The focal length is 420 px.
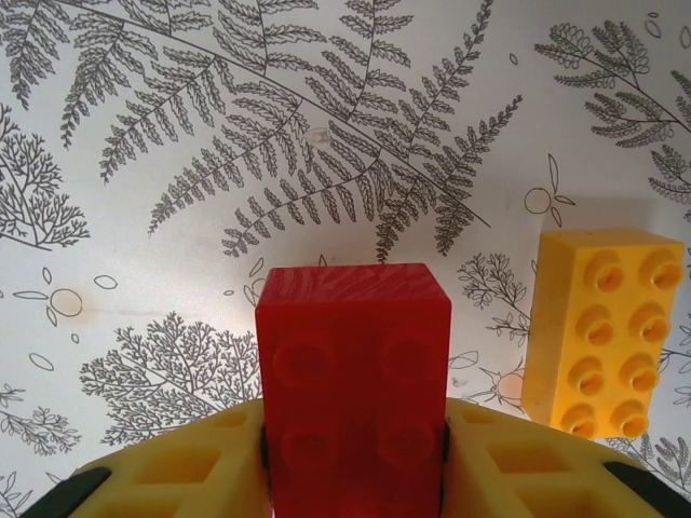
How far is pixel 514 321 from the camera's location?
0.453 ft

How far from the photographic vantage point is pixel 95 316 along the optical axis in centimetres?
12.6

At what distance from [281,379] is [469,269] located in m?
0.078

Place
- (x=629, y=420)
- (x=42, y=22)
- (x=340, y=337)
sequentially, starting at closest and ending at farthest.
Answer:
(x=340, y=337)
(x=42, y=22)
(x=629, y=420)

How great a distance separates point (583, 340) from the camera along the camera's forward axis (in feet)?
0.380

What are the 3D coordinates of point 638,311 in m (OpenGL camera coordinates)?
(0.082, -0.015, -0.118)

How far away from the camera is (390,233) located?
0.414 feet

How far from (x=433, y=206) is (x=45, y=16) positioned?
0.111 metres

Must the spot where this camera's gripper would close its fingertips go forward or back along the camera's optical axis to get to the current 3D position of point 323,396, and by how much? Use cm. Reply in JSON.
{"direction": "back", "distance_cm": 1.7}

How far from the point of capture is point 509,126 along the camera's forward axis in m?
0.120

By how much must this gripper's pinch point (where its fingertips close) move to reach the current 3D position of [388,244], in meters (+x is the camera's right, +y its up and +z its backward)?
(0.011, 0.040, -0.034)

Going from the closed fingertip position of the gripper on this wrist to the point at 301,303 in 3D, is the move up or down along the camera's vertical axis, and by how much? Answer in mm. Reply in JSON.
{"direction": "up", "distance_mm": 28}

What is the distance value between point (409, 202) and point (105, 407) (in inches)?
4.63

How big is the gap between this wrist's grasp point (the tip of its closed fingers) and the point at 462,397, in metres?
0.066

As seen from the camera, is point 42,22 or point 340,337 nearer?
point 340,337

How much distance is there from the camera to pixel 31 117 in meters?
0.109

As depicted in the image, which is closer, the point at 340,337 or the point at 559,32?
the point at 340,337

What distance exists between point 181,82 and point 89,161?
0.110 ft

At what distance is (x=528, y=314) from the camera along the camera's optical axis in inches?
5.43

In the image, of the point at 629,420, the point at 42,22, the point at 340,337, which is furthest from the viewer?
the point at 629,420

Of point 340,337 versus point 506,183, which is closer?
point 340,337

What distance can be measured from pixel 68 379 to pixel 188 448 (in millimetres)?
87

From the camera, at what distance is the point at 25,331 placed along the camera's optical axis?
12.6 centimetres

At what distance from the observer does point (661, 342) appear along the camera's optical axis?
12.2 centimetres

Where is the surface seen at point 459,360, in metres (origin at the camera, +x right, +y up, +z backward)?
(0.037, -0.034, -0.141)

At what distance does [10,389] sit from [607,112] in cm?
20.0

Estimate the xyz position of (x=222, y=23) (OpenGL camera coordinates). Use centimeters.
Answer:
(-3.2, 6.0, -10.6)
